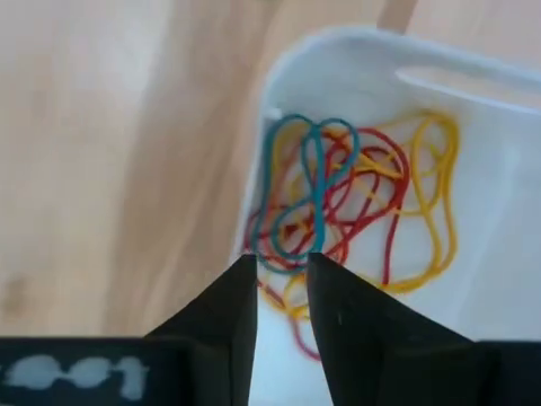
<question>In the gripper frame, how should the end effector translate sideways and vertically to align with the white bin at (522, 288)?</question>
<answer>0.133 m right and 0.051 m down</answer>
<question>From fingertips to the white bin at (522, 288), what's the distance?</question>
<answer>approx 0.159 m</answer>
